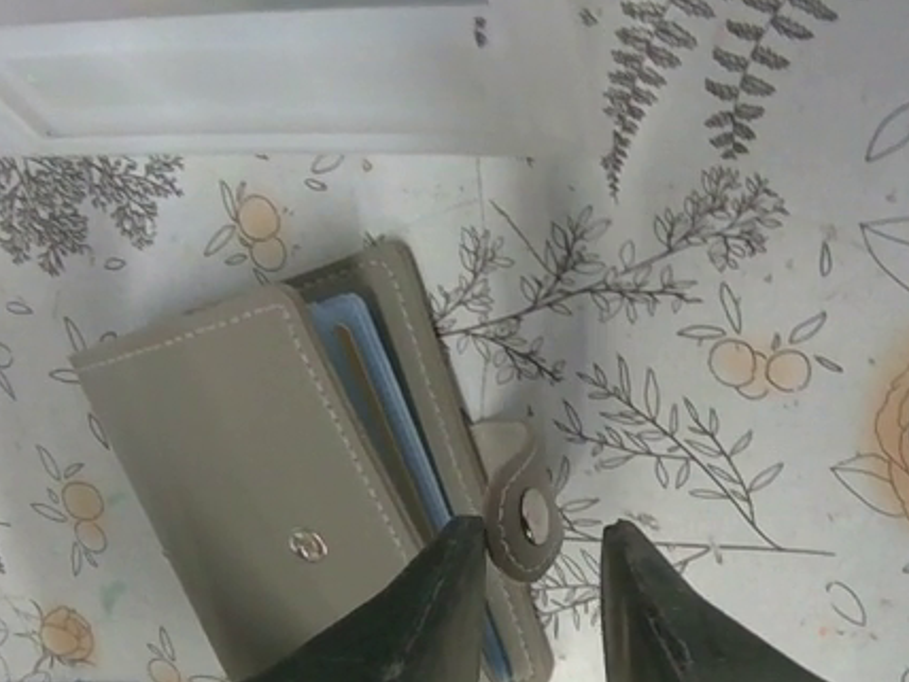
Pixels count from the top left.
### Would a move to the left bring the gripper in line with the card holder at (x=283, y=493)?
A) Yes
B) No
A

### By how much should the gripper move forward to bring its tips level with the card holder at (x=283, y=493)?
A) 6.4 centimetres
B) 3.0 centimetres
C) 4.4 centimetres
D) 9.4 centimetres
B

